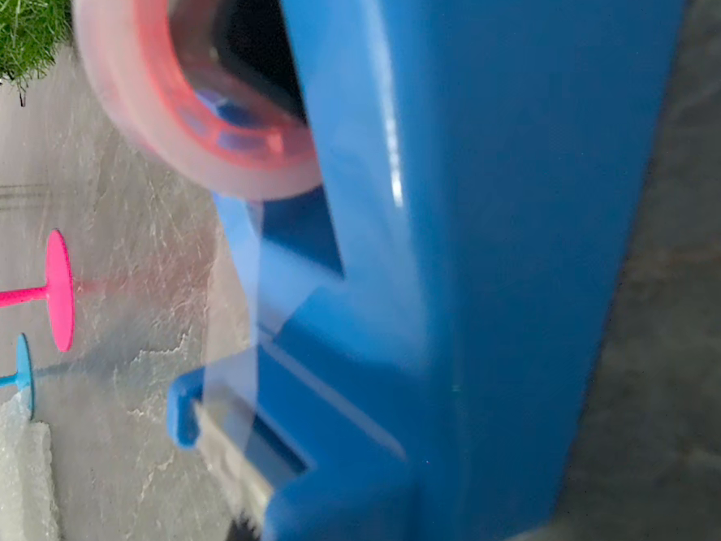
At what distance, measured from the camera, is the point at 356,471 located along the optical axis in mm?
73

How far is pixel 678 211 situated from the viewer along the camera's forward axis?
0.074 m

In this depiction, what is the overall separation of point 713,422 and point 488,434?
26 mm

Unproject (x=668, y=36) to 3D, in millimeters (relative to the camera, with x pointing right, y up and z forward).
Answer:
(35, 25, 67)

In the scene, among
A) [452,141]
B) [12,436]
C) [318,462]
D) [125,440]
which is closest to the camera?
[452,141]

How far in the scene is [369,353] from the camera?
0.242ft

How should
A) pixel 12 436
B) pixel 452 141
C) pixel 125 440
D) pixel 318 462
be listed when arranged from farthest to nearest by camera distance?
pixel 12 436 → pixel 125 440 → pixel 318 462 → pixel 452 141

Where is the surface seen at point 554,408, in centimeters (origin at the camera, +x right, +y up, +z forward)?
(2.5, -1.7, 8.1)

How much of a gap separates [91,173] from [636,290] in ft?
0.848

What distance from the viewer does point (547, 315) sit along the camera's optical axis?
0.072m

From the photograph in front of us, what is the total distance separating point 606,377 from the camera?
84 mm

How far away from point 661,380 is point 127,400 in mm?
226

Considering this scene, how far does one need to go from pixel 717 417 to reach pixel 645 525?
18mm

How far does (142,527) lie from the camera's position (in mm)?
246

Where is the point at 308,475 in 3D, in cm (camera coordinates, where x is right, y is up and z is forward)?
(-0.7, -2.4, 7.2)

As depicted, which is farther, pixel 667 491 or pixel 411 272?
pixel 667 491

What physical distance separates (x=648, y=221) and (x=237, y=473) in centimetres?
6.1

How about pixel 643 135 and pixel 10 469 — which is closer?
pixel 643 135

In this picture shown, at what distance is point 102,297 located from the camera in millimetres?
264

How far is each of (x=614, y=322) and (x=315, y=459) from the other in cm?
4.3

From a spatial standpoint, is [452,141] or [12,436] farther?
[12,436]

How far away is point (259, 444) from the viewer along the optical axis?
0.251 feet

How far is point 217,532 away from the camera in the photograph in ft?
0.610
